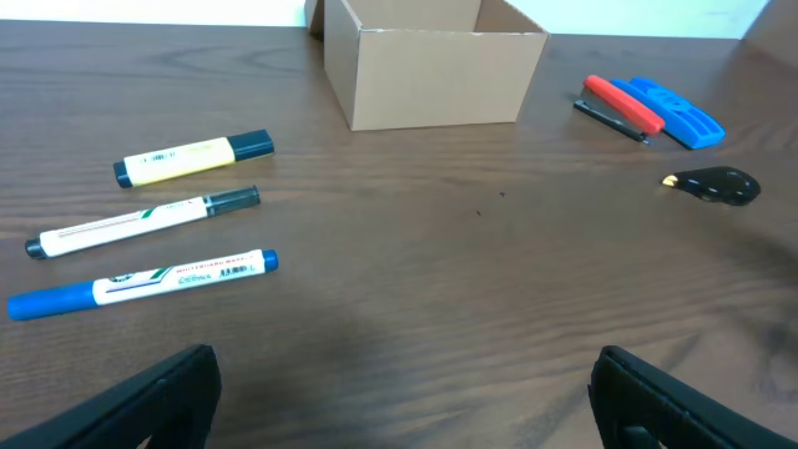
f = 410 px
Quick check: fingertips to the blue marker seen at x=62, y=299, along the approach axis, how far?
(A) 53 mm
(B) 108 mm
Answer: B
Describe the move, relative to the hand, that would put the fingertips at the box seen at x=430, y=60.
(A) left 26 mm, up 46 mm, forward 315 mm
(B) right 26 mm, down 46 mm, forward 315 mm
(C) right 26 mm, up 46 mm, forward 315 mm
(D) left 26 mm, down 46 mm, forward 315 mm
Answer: C
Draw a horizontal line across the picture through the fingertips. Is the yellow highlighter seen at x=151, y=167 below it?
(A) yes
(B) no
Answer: B
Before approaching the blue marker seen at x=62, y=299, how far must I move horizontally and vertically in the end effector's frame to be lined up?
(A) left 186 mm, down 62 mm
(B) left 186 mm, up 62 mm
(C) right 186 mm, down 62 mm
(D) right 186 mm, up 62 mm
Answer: A
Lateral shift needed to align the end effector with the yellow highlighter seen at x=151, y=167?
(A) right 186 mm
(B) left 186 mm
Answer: B
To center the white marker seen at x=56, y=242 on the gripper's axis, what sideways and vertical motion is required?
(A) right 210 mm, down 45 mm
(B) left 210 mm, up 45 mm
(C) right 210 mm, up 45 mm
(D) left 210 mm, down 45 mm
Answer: D
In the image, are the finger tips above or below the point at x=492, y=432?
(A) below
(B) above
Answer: B
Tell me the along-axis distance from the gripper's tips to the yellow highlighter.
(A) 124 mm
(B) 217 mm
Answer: B
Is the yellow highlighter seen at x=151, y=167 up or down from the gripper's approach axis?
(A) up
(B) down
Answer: B
